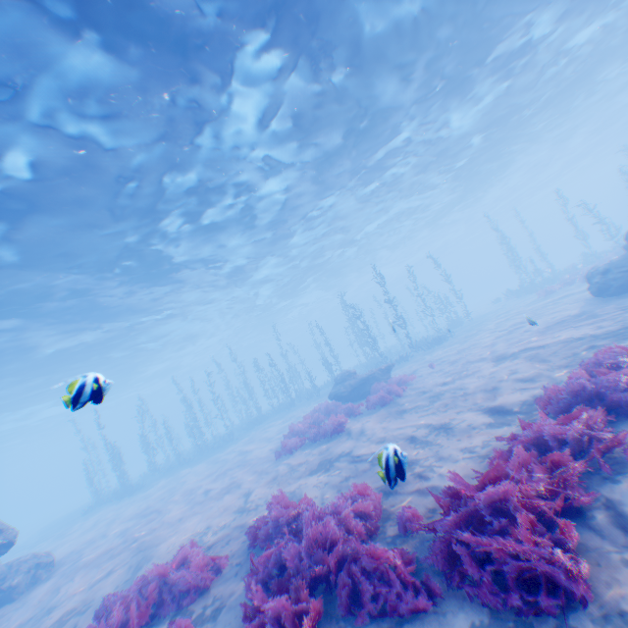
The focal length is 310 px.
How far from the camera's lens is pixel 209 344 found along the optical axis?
49.9 metres

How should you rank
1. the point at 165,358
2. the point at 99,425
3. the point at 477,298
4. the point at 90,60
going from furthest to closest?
1. the point at 477,298
2. the point at 165,358
3. the point at 99,425
4. the point at 90,60

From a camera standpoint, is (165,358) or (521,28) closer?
(521,28)

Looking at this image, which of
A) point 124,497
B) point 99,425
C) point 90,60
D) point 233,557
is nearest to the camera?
point 233,557

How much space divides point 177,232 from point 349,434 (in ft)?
45.9

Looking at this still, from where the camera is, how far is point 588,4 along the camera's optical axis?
1540cm

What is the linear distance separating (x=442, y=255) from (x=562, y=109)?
169 feet

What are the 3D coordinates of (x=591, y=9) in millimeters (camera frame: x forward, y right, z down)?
(15844, 13987, -15373)

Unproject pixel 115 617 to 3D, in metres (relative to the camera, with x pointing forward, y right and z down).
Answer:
(5.47, -3.46, 5.29)

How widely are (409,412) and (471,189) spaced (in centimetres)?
3407

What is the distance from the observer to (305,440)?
14.1 metres

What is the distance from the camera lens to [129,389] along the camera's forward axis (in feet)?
176

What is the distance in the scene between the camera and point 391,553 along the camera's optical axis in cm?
405

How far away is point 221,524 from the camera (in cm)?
882

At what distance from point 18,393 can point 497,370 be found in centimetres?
4053

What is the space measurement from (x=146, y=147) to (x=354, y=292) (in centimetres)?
5884

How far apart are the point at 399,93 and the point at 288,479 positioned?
57.3 ft

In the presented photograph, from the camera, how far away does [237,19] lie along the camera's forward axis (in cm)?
909

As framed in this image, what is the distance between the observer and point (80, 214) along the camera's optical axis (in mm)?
13188

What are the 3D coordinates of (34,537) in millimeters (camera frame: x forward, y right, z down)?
(27219, -24199, 19351)

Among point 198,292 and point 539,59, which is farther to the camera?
point 198,292

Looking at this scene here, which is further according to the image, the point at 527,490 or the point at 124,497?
the point at 124,497

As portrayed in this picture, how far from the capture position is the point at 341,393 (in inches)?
686
